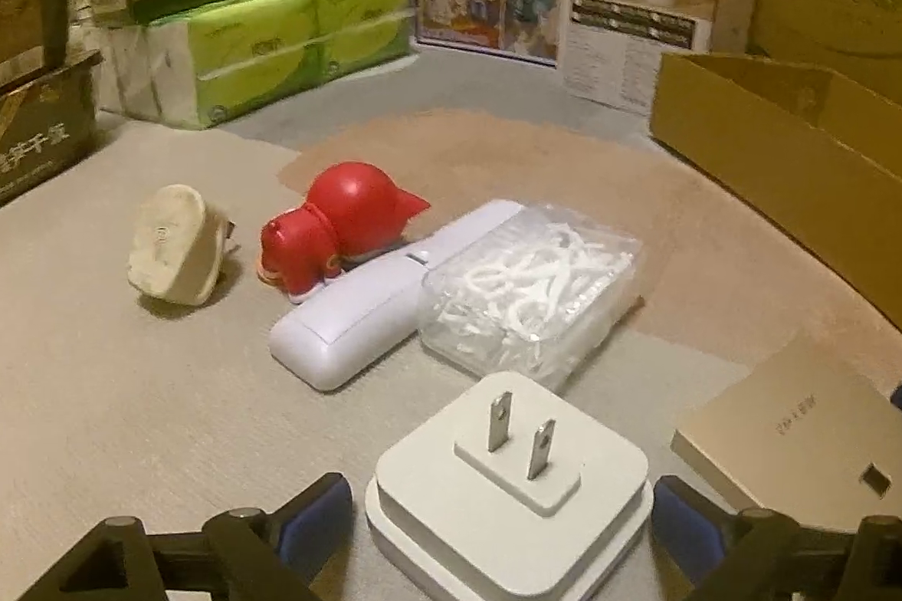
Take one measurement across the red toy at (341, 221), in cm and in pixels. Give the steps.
Actual span ≈ 6.5 cm
Opposite edges: (275, 283), (390, 178)
Span in pixels = √((390 − 275)² + (283 − 178)²) = 156 px
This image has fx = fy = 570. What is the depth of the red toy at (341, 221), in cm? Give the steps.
Distance = focal length × actual span ÷ span in pixels = 570 × 6.5 ÷ 156 = 23.8 cm
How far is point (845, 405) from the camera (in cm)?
18.3
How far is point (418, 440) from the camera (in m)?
0.14
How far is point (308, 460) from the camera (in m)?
0.17
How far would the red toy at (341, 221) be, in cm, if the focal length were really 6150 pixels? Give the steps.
Distance = focal length × actual span ÷ span in pixels = 6150 × 6.5 ÷ 156 = 256.2 cm
